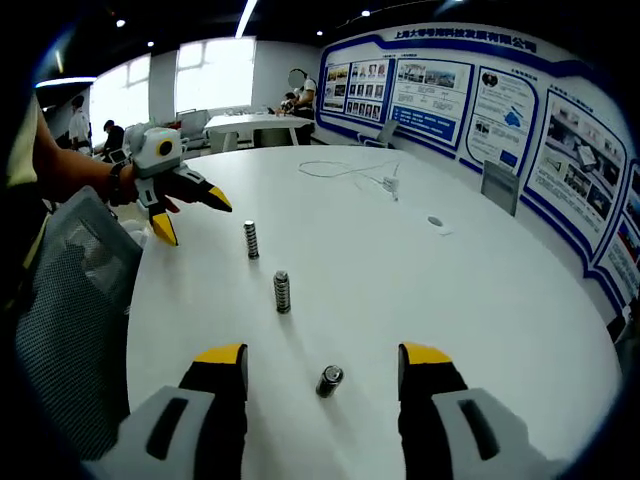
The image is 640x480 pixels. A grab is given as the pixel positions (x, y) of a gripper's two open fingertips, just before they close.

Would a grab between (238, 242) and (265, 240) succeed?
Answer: Yes

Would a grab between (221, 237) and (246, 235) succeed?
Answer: No

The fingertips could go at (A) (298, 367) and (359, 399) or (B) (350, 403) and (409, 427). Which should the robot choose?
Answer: A

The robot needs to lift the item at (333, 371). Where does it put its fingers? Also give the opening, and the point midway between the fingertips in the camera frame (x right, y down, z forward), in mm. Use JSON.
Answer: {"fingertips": [[308, 374], [348, 393]], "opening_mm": 37, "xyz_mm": [3, 111, 146]}

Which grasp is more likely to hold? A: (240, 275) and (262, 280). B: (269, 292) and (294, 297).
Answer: B

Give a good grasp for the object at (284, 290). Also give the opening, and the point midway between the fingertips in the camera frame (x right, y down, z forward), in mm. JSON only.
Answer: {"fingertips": [[264, 283], [301, 306]], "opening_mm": 51, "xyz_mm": [-44, 48, 215]}

